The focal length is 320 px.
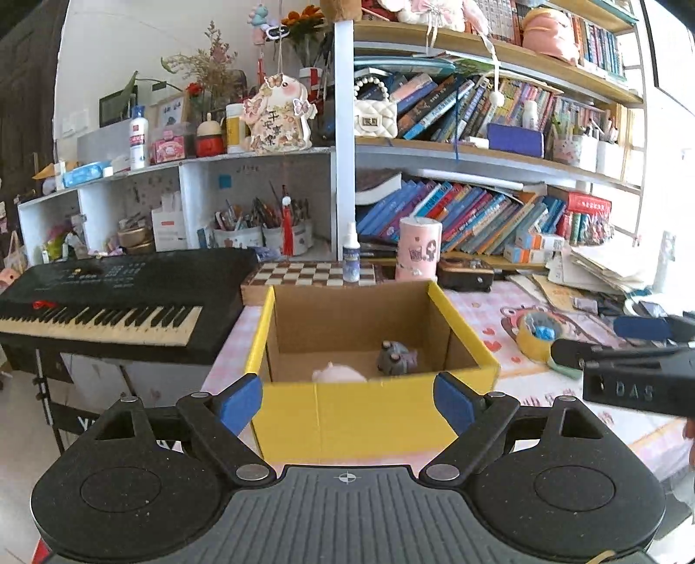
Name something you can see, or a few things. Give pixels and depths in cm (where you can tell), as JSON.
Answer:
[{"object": "pink plush toy", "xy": [339, 373]}, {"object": "chessboard", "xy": [304, 273], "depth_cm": 66.8}, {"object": "grey toy", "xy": [395, 356], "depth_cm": 42.0}, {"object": "spray bottle", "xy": [351, 254], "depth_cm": 60.7}, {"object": "black case", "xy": [465, 273], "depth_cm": 68.7}, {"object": "black keyboard", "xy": [113, 300], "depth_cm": 58.5}]

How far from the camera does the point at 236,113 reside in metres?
0.619

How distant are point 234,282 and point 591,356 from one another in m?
0.632

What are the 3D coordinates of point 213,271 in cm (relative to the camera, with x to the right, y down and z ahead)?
(-30.0, -6.1, 66.9)

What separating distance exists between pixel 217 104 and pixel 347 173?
410 millimetres

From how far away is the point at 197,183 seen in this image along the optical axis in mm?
782

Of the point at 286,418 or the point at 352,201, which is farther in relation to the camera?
the point at 352,201

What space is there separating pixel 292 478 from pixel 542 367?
0.512 metres

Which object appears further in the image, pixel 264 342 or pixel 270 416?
pixel 264 342

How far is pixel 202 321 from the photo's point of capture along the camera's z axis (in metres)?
0.541

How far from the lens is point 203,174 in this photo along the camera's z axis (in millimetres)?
815

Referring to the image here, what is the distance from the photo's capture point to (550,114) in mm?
656

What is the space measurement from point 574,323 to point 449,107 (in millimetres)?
570

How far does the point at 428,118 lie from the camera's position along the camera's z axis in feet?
2.146

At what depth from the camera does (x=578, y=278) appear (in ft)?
2.252

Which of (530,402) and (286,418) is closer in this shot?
(286,418)

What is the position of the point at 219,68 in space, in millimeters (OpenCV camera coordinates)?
(-336, -598, 631)

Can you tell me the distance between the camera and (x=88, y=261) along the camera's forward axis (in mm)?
721
